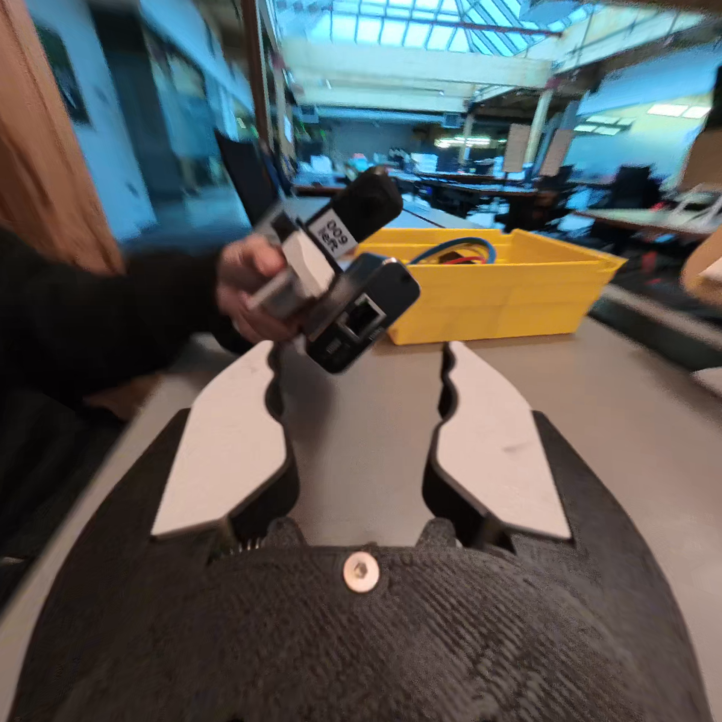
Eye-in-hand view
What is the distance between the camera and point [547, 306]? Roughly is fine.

0.4 metres

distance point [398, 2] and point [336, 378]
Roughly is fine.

7.4 metres

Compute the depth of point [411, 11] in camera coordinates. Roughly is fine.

5.0 metres

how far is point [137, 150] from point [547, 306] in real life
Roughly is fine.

6.0 metres

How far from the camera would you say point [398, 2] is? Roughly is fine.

4.9 metres

